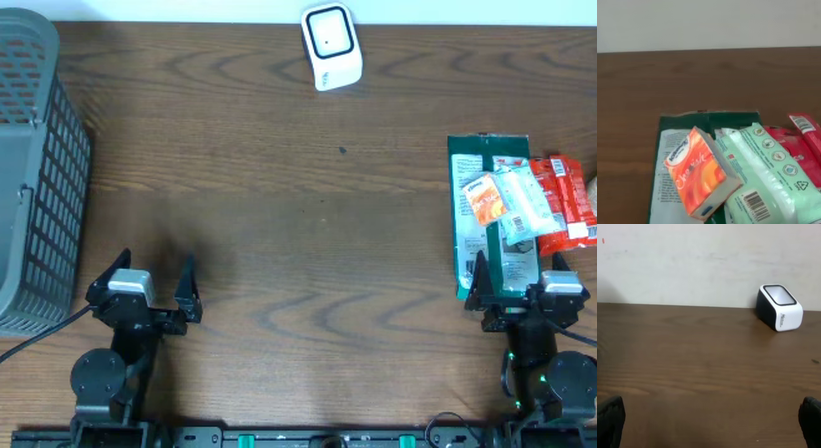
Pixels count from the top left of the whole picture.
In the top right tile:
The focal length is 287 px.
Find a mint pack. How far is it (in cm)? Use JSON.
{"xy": [767, 177], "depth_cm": 26.0}
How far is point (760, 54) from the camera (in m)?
0.58
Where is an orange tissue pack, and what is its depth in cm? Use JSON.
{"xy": [701, 172], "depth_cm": 25.3}
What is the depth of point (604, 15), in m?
0.57
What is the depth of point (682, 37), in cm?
59.8
